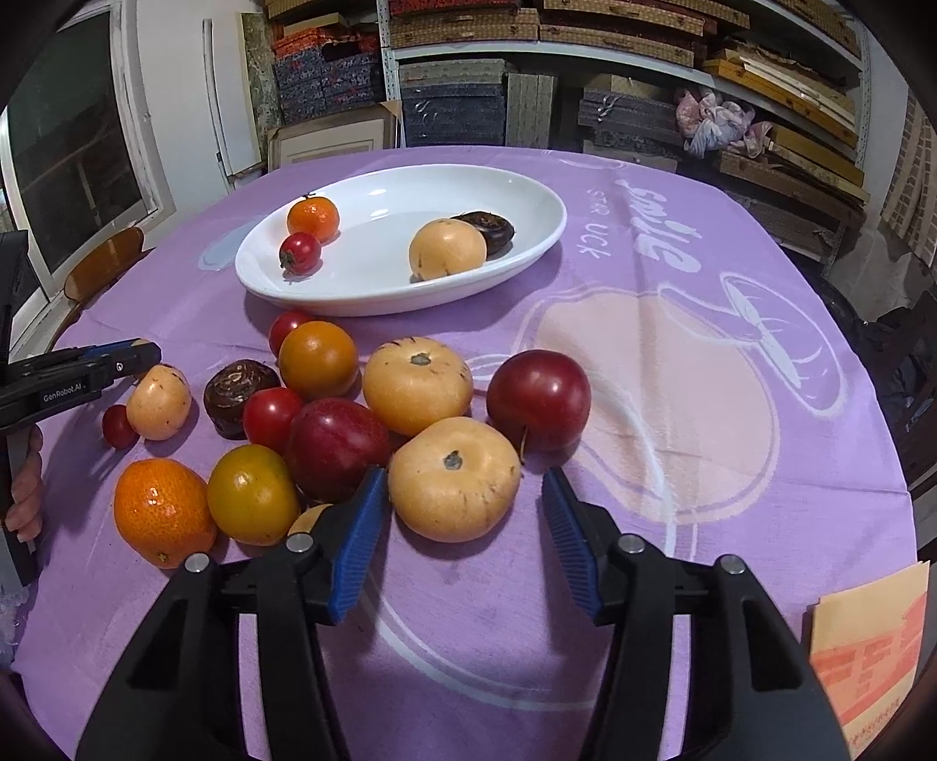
Sliding the mandarin over to the dark plum seen at 339,447 would move it in the image in this vertical direction: down.
compared to the pale orange-yellow fruit seen at 453,479, the red tomato seen at 300,252 is more to the left in this shot.
the dark plum seen at 339,447 is the destination; in depth from the camera, the red tomato seen at 300,252 goes closer
From the camera's view, relative to the mandarin, the red plum seen at 538,400 is on the right.
The position of the pale orange-yellow fruit seen at 453,479, relative to the white oval plate seen at 362,301 in the camera's left/right, up/down and forward/back directions, is 4.7 cm right, 6.9 cm down and 6.3 cm back.
the mandarin is the destination; in depth from the camera, the dark plum seen at 339,447 goes farther
